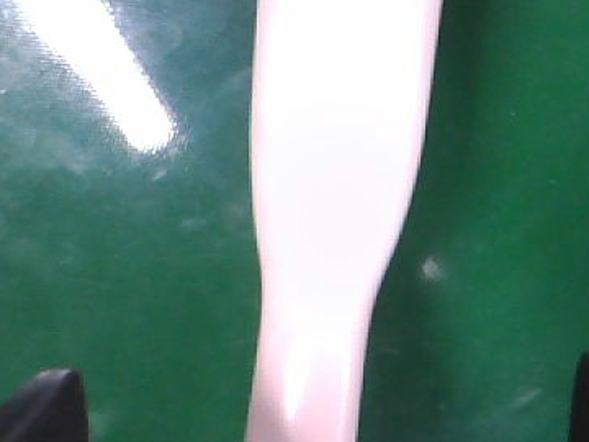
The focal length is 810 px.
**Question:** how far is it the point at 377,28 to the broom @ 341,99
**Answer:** 0.017 meters

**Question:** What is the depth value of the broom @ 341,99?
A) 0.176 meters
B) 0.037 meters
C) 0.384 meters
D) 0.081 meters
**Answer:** A

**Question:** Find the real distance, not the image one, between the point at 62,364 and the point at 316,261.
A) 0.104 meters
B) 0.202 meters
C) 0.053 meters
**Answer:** A

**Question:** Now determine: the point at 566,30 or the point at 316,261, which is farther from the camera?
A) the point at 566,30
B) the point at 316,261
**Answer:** A

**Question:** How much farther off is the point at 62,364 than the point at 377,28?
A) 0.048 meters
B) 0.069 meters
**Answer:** B

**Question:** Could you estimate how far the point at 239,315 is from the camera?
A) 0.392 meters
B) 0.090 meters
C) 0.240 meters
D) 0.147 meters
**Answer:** C

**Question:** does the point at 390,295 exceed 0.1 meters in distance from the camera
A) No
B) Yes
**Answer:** B

